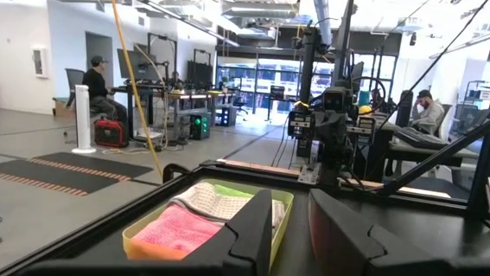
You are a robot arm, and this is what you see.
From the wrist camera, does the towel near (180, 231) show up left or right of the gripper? left
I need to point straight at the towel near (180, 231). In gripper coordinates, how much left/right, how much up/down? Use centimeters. 12.4 cm left; 16.6 cm down
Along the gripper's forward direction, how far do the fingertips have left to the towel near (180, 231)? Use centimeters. around 21.5 cm
